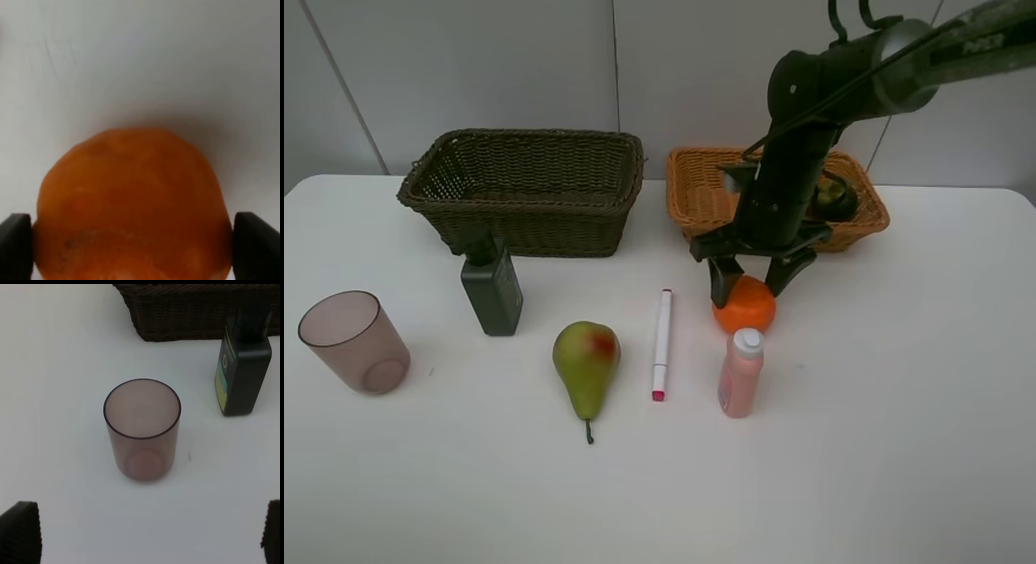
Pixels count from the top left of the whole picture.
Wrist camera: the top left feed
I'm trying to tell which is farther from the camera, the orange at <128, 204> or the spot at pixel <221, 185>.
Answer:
The spot at pixel <221, 185>.
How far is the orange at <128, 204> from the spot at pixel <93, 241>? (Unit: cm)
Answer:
1.5 centimeters.
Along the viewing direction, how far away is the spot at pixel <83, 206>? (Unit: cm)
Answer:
10.6 centimeters.
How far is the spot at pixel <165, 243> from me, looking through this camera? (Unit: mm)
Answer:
104 millimeters.
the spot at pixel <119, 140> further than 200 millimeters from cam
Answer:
No.
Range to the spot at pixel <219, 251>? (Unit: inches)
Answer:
4.4 inches.
